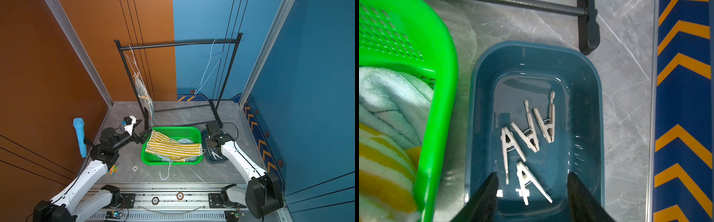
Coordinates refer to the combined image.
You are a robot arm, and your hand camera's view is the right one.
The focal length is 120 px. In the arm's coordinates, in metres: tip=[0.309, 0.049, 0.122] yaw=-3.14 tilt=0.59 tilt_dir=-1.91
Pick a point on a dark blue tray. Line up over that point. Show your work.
Dark blue tray: at (581, 76)
Where the gripper would land: (519, 149)
Error right in the picture: about 0.089 m
Error up in the picture: about 0.105 m
Picture right, in the arm's axes = (cos(yaw), sin(yaw)) = (cos(-3.14), sin(-3.14)) = (-1.000, -0.002)
Picture up, in the arm's axes = (-sin(yaw), cos(yaw)) = (0.002, -1.000)
Move = error right * picture right + error up * picture up = 0.089 * (-1.000, -0.002) + 0.105 * (0.002, -1.000) = (-0.089, -0.105) m
New position = tip + move = (0.309, 0.049) + (-0.089, -0.105) = (0.220, -0.056) m
Length of the move = sqrt((-0.089)^2 + (-0.105)^2) = 0.138 m
Lined up already (within 0.02 m)? 0.138 >= 0.02, so no
